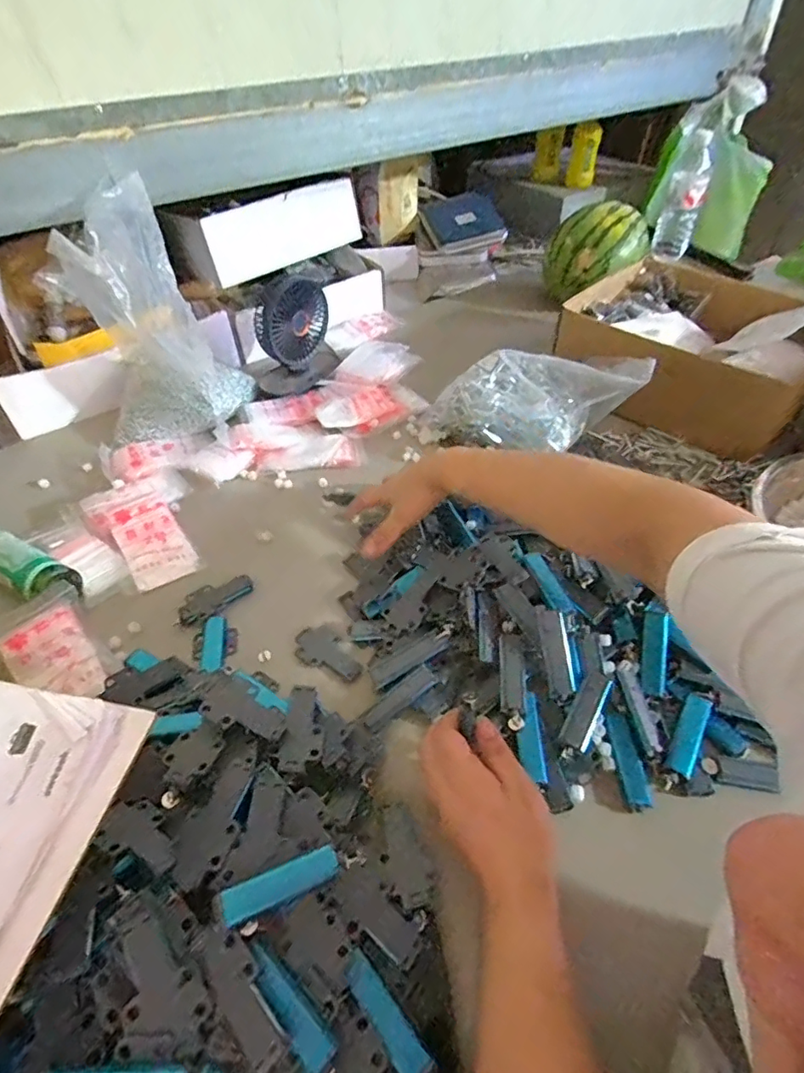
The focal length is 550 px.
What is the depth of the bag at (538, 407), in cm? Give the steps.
Opposite edges: (422, 423), (653, 361)
Physical size ≈ 31.2 cm
Apparent size = √((653 - 422)² + (423 - 361)²) = 239 px
Depth = focal length × physical size / apparent size = 550 × 31.2 / 239 = 71.8 cm
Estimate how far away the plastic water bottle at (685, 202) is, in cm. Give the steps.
Opposite edges: (704, 128), (665, 261)
Physical size ≈ 28.6 cm
Apparent size = √((704 - 665)² + (261 - 128)²) = 139 px
Depth = focal length × physical size / apparent size = 550 × 28.6 / 139 = 113.2 cm
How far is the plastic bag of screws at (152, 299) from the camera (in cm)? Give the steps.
Opposite edges: (92, 195), (219, 428)
Physical size ≈ 33.9 cm
Apparent size = √((219 - 92)² + (428 - 195)²) = 265 px
Depth = focal length × physical size / apparent size = 550 × 33.9 / 265 = 70.4 cm
